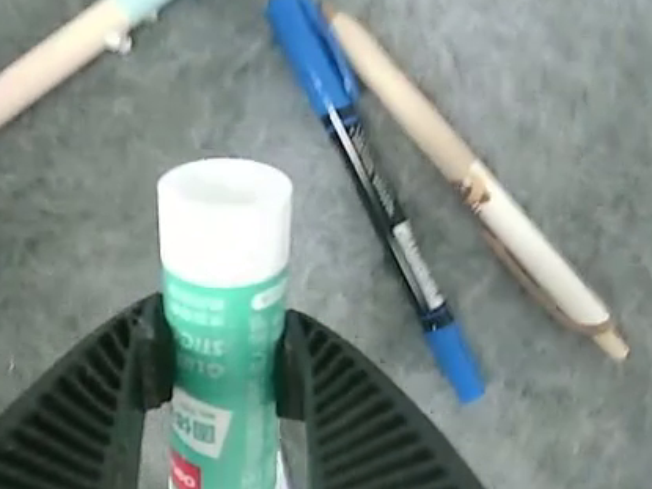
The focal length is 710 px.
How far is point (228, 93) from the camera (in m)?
0.234
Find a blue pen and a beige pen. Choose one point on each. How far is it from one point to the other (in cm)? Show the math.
Blue pen: at (305, 38), depth ≈ 22.7 cm
Beige pen: at (514, 236), depth ≈ 22.6 cm
Gap across the image ≈ 9.2 cm
Depth gap = 22.7 - 22.6 = 0.1 cm
Distance = sqrt(gap across the image^2 + depth gap^2) = sqrt(9.2^2 + 0.1^2) = 9.2 cm
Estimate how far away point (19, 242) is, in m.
0.231
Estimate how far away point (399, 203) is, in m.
0.230
